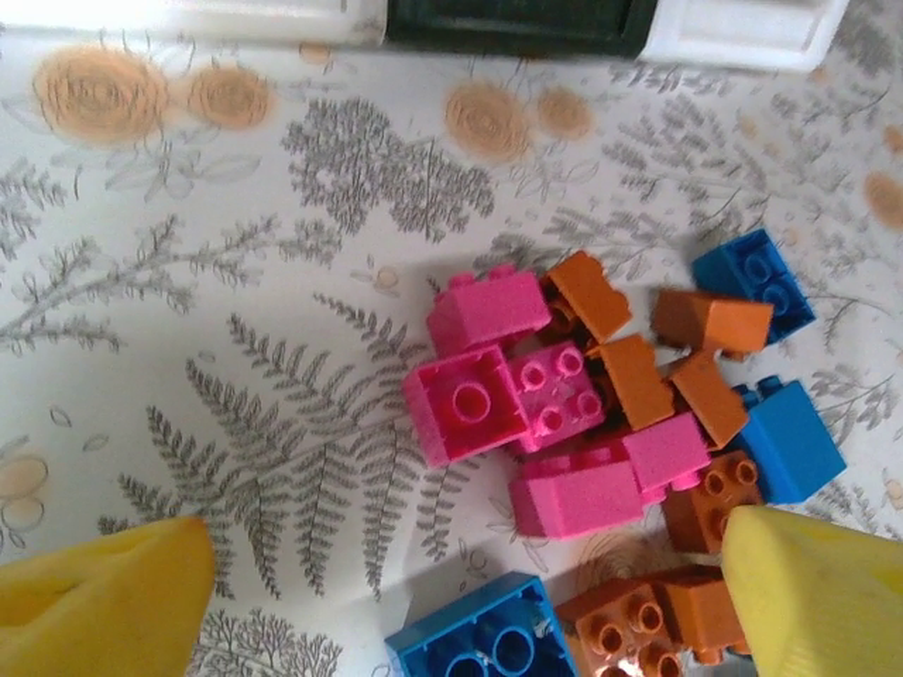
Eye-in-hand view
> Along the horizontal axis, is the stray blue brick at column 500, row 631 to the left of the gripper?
No
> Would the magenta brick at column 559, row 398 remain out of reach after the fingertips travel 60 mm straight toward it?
Yes
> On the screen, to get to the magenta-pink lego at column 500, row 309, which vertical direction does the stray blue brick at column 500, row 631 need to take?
Up
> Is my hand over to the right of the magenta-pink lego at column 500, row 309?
No
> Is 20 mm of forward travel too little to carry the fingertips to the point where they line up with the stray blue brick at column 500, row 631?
Yes
